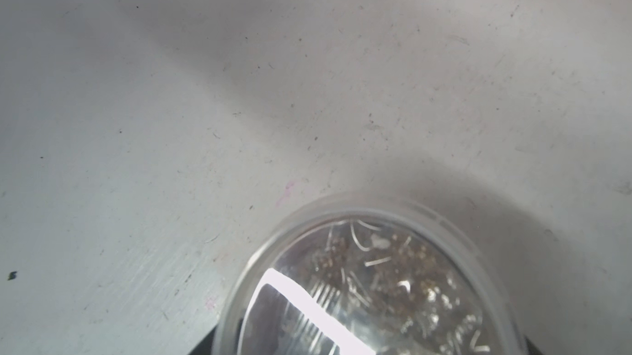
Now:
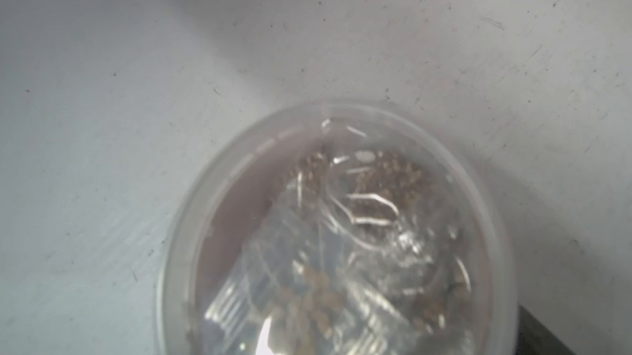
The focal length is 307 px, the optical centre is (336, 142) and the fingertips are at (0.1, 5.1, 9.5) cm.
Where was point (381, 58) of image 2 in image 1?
[361, 85]
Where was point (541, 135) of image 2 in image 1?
[511, 138]
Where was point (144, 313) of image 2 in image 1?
[178, 347]
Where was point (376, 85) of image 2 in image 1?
[360, 111]
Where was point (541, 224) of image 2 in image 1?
[517, 219]
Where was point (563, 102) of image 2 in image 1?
[527, 105]
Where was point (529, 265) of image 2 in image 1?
[511, 257]
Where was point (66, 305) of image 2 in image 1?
[108, 350]
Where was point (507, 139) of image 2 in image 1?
[481, 146]
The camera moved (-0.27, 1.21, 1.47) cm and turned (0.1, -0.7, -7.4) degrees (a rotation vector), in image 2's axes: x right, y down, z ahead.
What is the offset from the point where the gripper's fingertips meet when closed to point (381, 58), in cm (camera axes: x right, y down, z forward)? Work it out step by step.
In image 1: (361, 85)
Lens distortion: small
Without the rotation = (361, 85) rotated by (-0.1, 0.7, 7.4) degrees = (372, 89)
Disparity in y = 89 − 58 = 31 px
Pixels from centre = 89 − 142 = -53 px
Depth = (focal length × move down − pixels from centre × move ahead) / disparity = (307 × 1.21 − (-53) × 1.47) / 31 = (371.47 − (-77.91)) / 31 = 449.38 / 31 = 14.5 cm
Right of the camera ≈ 2.1 cm
Down from the camera ≈ -3.7 cm
Offset = (right, down, depth) − fingertips = (2.1, -3.7, 14.5) − (0.1, 5.1, 9.5) = (2.0, -8.8, 5.0) cm
Is that point where the fingertips would close? no
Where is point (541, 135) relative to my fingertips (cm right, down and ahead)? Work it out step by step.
In image 1: (511, 138)
Lens distortion: small
Without the rotation = (511, 138) rotated by (-0.1, 0.7, 7.4) degrees = (515, 161)
Disparity in x = 515 − 541 = -26 px
Pixels from centre = 515 − 336 = 179 px
Depth = (focal length × move right − pixels from centre × move ahead) / disparity = (307 × (-0.27) − 179 × 1.47) / (-26) = (-82.89 − 263.13) / (-26) = -346.02 / (-26) = 13.3 cm
Right of the camera = (x − centre x) × depth / focal length = (541 − 336) × 13.3 / 307 = 8.9 cm
Down from the camera = (y − centre y) × depth / focal length = (135 − 142) × 13.3 / 307 = -0.3 cm
Offset = (right, down, depth) − fingertips = (8.9, -0.3, 13.3) − (0.1, 5.1, 9.5) = (8.8, -5.4, 3.8) cm
Is that point where the fingertips would close? no
